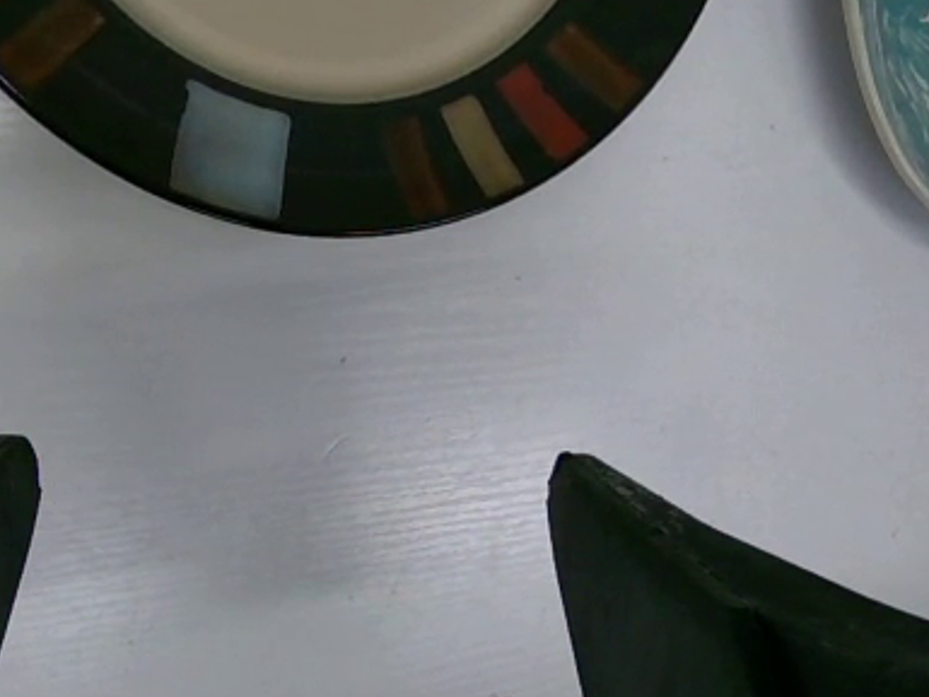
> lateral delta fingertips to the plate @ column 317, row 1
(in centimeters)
right: 0.3
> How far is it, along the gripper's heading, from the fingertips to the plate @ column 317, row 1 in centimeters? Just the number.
13.4
